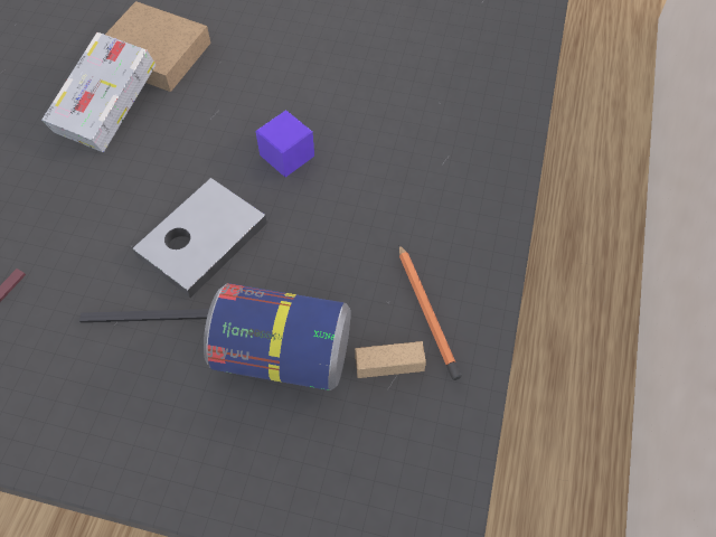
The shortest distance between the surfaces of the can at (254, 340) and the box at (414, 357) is 0.8 centimetres.
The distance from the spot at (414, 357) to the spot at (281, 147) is 24.9 centimetres.
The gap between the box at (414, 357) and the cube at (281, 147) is 21.1 centimetres.
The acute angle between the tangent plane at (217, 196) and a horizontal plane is 0 degrees.
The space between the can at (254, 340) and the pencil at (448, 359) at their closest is 7.2 centimetres.
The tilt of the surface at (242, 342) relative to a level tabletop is 40 degrees.
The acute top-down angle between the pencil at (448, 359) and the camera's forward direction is 19 degrees.
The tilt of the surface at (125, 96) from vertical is 1 degree.
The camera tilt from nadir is 31 degrees.
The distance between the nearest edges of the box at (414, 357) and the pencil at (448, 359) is 1.5 centimetres.
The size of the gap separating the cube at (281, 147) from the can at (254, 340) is 15.4 centimetres.
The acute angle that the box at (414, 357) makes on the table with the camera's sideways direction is 6 degrees.
